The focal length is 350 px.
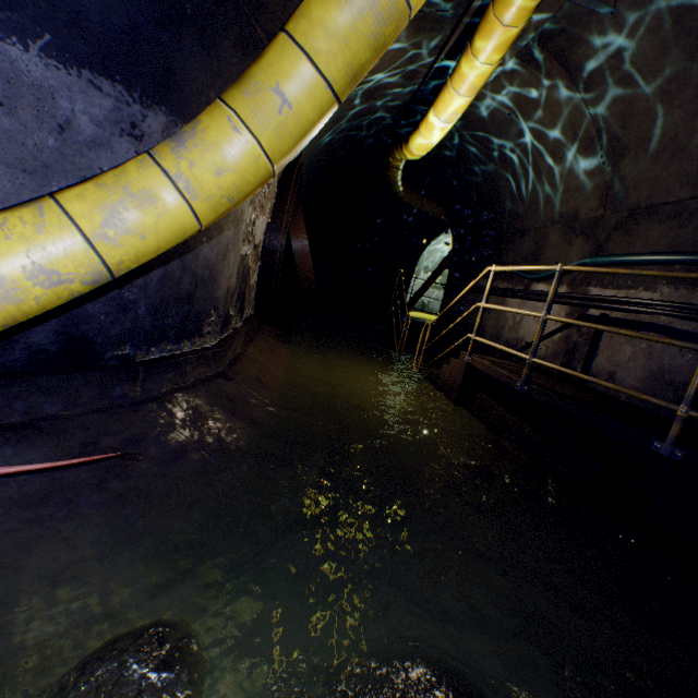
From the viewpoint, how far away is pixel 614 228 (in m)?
4.54

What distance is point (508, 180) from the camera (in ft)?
21.3

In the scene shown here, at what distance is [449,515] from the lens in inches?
109

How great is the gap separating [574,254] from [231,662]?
600 cm

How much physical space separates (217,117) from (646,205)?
4838 millimetres

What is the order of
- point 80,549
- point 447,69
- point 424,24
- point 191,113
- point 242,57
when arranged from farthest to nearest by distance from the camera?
point 447,69
point 424,24
point 242,57
point 191,113
point 80,549

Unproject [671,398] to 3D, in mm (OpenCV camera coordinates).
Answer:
(3385, 521, 3666)

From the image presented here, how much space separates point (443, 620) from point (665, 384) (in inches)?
142

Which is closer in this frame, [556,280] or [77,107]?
[77,107]

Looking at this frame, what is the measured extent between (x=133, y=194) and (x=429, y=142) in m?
4.99

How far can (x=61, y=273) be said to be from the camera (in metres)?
1.46

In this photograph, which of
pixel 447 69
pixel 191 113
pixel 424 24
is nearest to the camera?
pixel 191 113

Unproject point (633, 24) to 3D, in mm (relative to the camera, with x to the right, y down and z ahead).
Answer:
(2782, -3178, 3418)

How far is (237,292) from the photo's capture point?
4055 millimetres

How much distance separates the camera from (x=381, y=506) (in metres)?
2.68

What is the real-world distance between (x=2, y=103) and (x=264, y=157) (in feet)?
3.78

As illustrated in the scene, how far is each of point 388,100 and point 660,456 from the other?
6.37 m

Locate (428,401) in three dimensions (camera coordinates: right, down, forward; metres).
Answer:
(1.30, 0.87, 5.75)

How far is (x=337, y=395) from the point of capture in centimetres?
462

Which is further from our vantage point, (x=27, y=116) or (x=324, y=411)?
(x=324, y=411)

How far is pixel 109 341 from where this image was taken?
2.26 m

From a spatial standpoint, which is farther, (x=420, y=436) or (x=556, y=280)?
(x=420, y=436)

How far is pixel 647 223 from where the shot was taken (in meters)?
4.11
